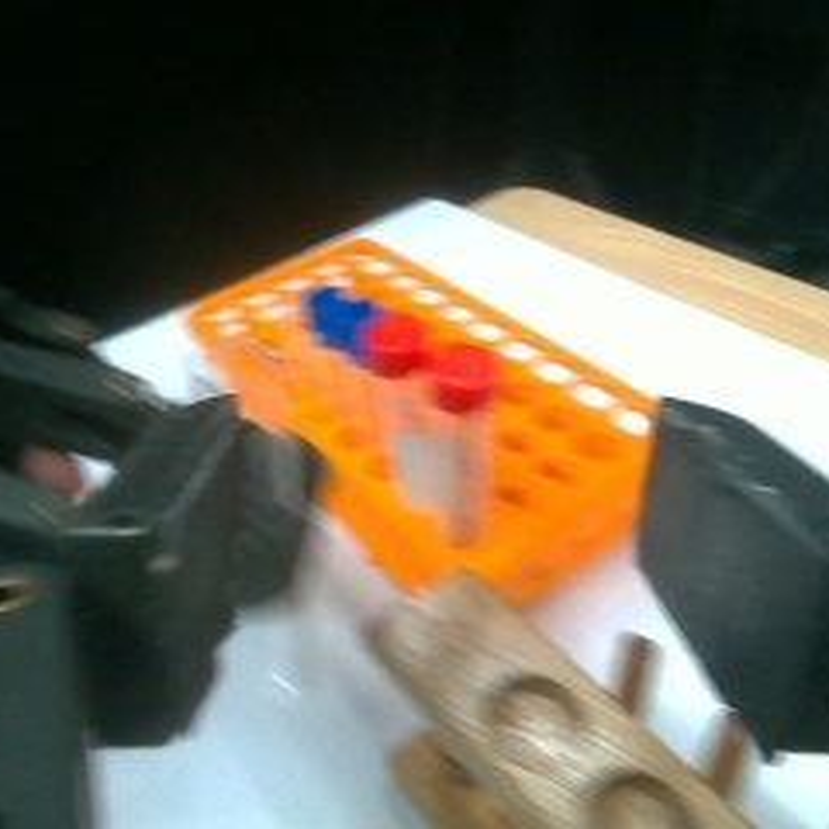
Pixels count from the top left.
To fit around the red cap located at (464, 371), the fingers should spread 0.015 m.
As the crow flies, the orange rack located at (571, 419) to the red cap located at (464, 371) is 0.108 m.
The scene depth at the orange rack located at (571, 419) is 0.304 m.
